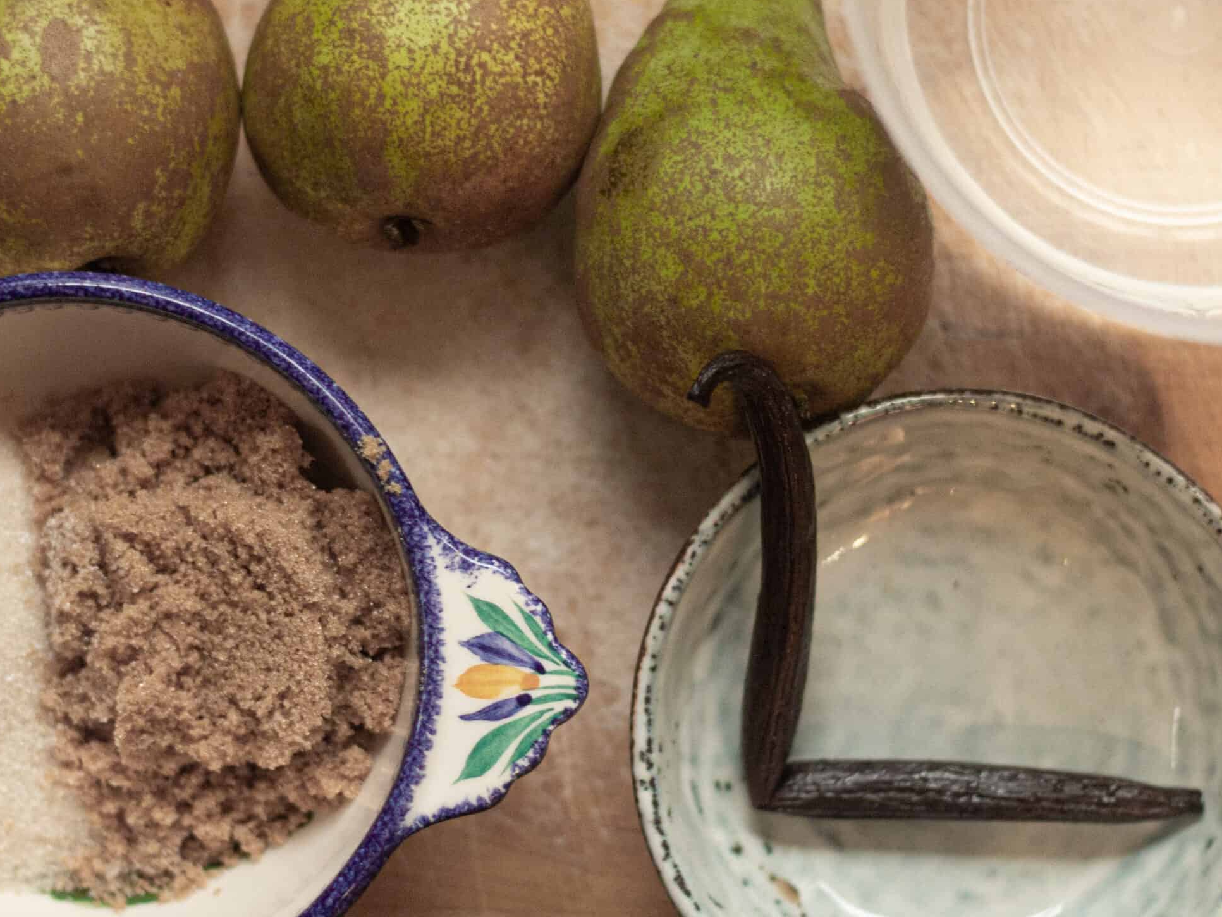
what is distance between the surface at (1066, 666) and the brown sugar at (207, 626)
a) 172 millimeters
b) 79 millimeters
a
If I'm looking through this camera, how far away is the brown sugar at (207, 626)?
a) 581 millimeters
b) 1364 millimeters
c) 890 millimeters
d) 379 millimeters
d
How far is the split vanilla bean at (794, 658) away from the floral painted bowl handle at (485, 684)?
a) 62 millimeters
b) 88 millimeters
a
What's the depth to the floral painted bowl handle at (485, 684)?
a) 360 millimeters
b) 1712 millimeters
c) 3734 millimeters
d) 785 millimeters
a
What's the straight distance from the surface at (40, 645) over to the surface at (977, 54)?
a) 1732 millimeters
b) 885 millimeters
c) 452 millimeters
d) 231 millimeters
d
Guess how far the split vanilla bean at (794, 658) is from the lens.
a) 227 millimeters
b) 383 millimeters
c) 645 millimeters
b
